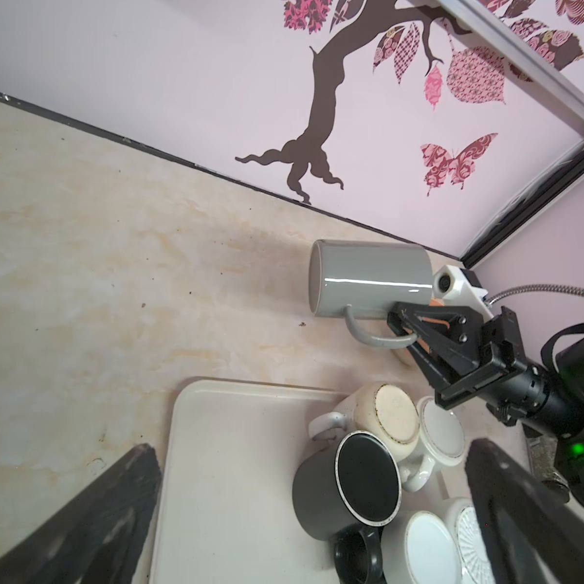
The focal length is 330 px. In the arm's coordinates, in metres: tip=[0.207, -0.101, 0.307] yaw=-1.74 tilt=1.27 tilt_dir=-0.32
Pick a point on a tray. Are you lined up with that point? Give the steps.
Tray: pixel (229, 532)
Where the gripper would land if lowered straight down: (157, 569)
Offset right in the picture ≈ 0.060 m
Offset up in the picture ≈ 0.029 m
Picture right, in the arm's axes = (cos(yaw), sin(yaw)) = (cos(-1.74), sin(-1.74)) = (-0.168, -0.986)
Picture up, in the arm's axes = (-sin(yaw), cos(yaw)) = (0.986, -0.168)
Move = offset right × picture right + offset up × picture up = 0.060 × (-0.168, -0.986) + 0.029 × (0.986, -0.168) = (0.019, -0.064) m
New position = tip + move = (0.207, -0.101) + (0.019, -0.064) = (0.226, -0.165) m
Distance to move = √(0.019² + (-0.064)²) = 0.067 m
Lined up (within 0.02 m)? 0.067 ≥ 0.02, so no
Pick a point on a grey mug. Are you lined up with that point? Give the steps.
Grey mug: pixel (362, 274)
Where the gripper would land if lowered straight down: (157, 569)
Offset right in the picture ≈ 0.097 m
Offset up in the picture ≈ 0.187 m
Picture right, in the arm's axes = (cos(yaw), sin(yaw)) = (cos(-1.74), sin(-1.74)) = (-0.168, -0.986)
Picture up, in the arm's axes = (-sin(yaw), cos(yaw)) = (0.986, -0.168)
Move = offset right × picture right + offset up × picture up = 0.097 × (-0.168, -0.986) + 0.187 × (0.986, -0.168) = (0.168, -0.127) m
New position = tip + move = (0.207, -0.101) + (0.168, -0.127) = (0.375, -0.228) m
Distance to move = √(0.168² + (-0.127)²) = 0.211 m
Lined up (within 0.02 m)? 0.211 ≥ 0.02, so no
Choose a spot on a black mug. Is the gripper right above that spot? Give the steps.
Black mug: pixel (346, 483)
Where the gripper would land if lowered straight down: (157, 569)
Offset right in the picture ≈ 0.142 m
Offset up in the picture ≈ 0.057 m
Picture right, in the arm's axes = (cos(yaw), sin(yaw)) = (cos(-1.74), sin(-1.74)) = (-0.168, -0.986)
Picture up, in the arm's axes = (-sin(yaw), cos(yaw)) = (0.986, -0.168)
Move = offset right × picture right + offset up × picture up = 0.142 × (-0.168, -0.986) + 0.057 × (0.986, -0.168) = (0.032, -0.150) m
New position = tip + move = (0.207, -0.101) + (0.032, -0.150) = (0.239, -0.251) m
Distance to move = √(0.032² + (-0.150)²) = 0.153 m
Lined up (within 0.02 m)? 0.153 ≥ 0.02, so no
